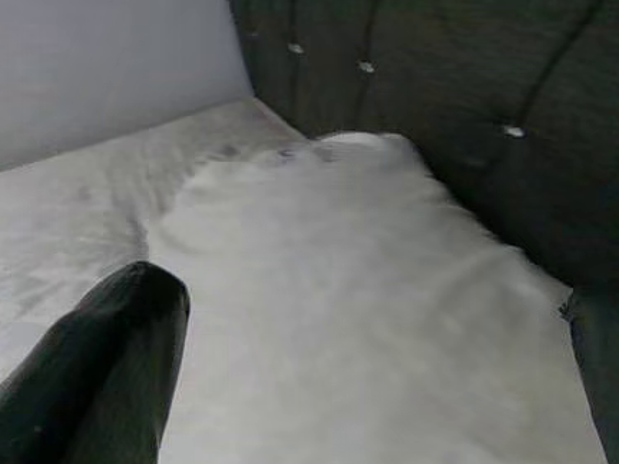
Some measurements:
Where in the image do you see a pillow, and how far from the camera (in inches)?
(x=347, y=363), 12 inches

i need the depth for the spot at (x=52, y=338)
A rough figure will do. Tell me briefly.
The estimated depth of the spot at (x=52, y=338) from the camera is 3 inches.

